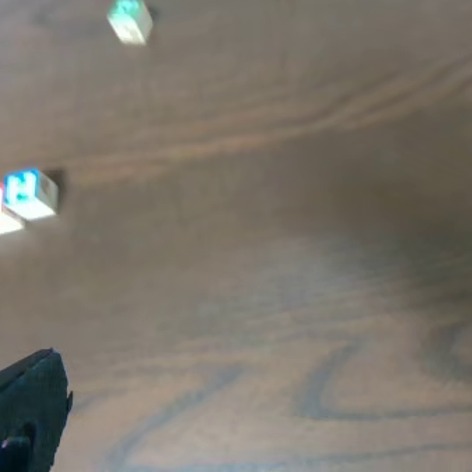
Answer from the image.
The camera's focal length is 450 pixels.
Q1. The block at [30, 190]: how far in front of the fingers, along the direction the hand points? Round it. Use a full sentence.
A1. Moving straight along its axis, the tool tip reaches the level of the block at [30, 190] after 28 cm.

Q2. How far does the block at [30, 190] sit to either side of the jaws? Round it. Use a full sentence.
A2. The horizontal offset in the image from the tool tip to the block at [30, 190] is 21 cm left.

